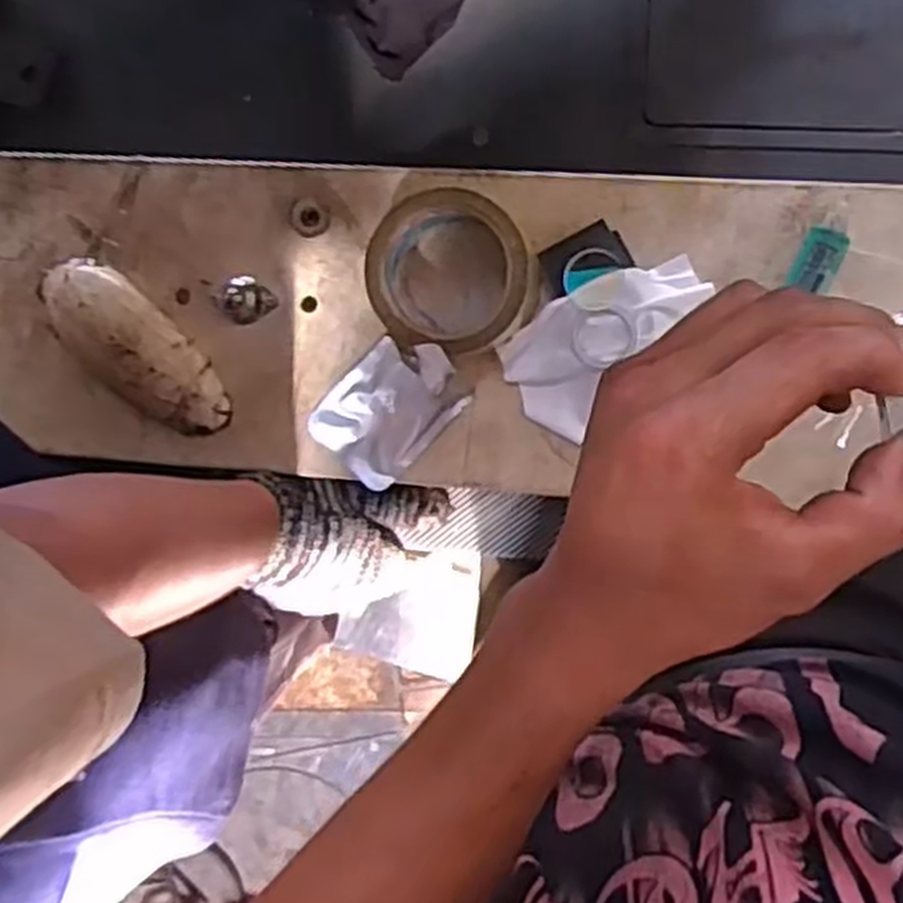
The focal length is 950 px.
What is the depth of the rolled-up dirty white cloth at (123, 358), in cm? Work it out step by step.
Edges: (48, 269), (219, 432)
Real size: about 15.6 cm
Size in pixels = sqrt((219 - 48)^2 + (432 - 269)^2) = 236 px
Depth = focal length * real size / size in pixels = 950 * 15.6 / 236 = 62.8 cm
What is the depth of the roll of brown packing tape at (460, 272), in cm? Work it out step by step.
Edges: (364, 272), (535, 272)
Real size: about 10.7 cm
Size in pixels = 535 - 364 = 171 px
Depth = focal length * real size / size in pixels = 950 * 10.7 / 171 = 59.4 cm
